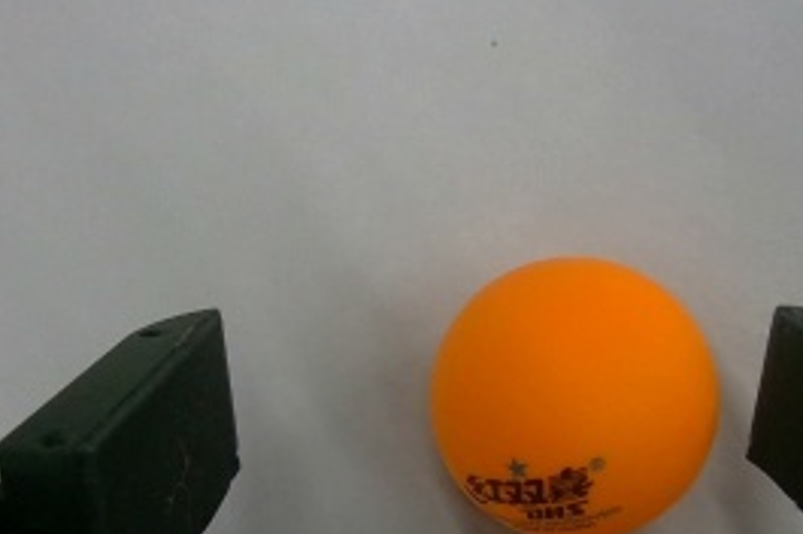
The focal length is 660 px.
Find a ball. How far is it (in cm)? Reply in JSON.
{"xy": [574, 398], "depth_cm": 7.8}
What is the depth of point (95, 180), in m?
0.124
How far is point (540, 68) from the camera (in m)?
0.120
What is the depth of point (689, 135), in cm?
11.7
